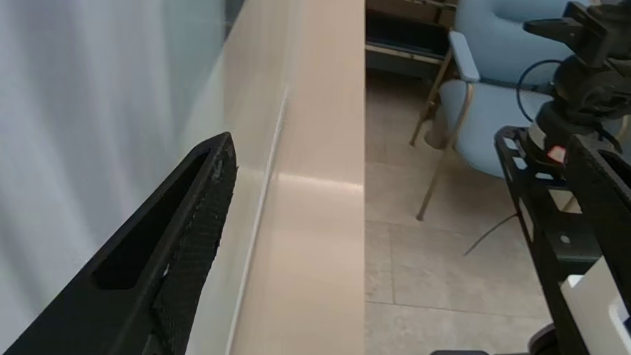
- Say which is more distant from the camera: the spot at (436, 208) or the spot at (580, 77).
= spot at (436, 208)
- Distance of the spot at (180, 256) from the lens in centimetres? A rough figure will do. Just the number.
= 9
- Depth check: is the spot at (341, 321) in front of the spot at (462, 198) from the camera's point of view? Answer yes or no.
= Yes
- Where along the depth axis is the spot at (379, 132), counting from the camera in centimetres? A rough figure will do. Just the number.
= 204
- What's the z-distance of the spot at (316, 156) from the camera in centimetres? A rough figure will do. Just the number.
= 48
